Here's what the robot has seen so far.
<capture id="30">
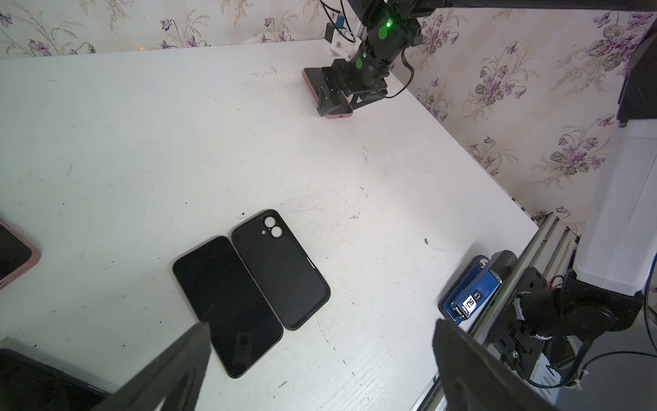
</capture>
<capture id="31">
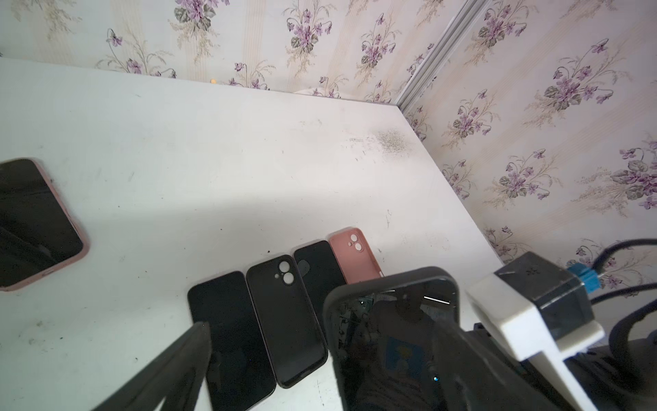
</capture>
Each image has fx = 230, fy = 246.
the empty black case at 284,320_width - 0.079 meters
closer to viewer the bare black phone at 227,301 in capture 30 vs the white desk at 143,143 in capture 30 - The bare black phone
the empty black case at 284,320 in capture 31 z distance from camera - 0.322 meters
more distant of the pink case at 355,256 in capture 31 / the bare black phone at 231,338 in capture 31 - The pink case
